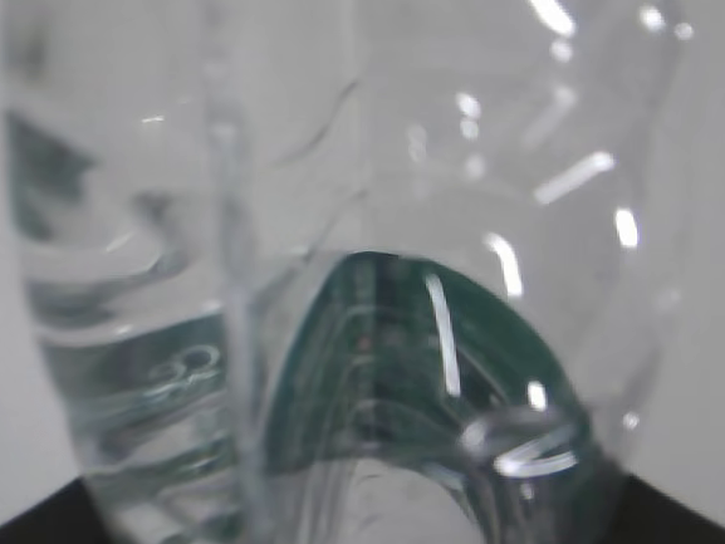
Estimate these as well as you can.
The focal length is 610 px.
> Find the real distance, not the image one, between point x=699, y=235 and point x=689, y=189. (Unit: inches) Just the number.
0.9
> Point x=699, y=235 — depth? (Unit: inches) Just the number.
11.3
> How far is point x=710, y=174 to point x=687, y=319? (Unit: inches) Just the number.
2.7
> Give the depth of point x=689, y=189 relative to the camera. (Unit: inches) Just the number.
11.5
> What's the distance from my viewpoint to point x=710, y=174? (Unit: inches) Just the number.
11.4
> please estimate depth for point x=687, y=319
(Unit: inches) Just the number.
11.2
